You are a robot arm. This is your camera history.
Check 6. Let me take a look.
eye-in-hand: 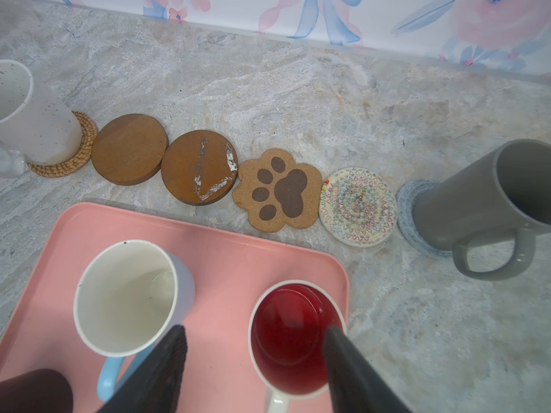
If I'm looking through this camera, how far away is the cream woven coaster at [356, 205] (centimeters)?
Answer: 33.3 cm
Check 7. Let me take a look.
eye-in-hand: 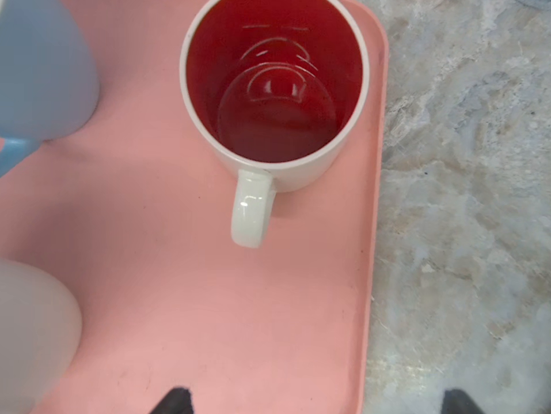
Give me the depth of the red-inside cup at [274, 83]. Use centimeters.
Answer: 23.9 cm
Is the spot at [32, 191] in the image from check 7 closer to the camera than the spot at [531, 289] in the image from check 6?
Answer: yes
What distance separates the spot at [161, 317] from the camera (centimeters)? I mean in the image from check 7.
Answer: 24.7 cm
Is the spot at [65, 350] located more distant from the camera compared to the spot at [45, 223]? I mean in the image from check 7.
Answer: no
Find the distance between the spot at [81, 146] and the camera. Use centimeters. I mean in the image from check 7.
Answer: 25.9 cm
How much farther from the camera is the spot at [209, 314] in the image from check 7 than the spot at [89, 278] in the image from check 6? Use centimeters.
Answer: 6.1 cm
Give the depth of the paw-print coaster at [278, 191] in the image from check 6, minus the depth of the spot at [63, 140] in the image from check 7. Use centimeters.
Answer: 7.4 cm
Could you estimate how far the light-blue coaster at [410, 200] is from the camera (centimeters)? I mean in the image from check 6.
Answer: 34.1 cm
